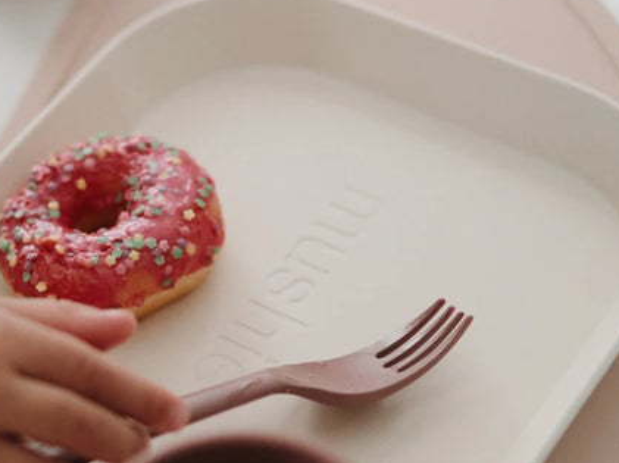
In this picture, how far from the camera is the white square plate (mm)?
674 millimetres
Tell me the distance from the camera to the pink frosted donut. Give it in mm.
659 millimetres
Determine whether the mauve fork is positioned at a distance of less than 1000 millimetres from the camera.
Yep
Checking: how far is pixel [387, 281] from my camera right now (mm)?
658 millimetres
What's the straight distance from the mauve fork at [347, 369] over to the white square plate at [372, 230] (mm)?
69 millimetres
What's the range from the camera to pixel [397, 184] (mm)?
686 millimetres
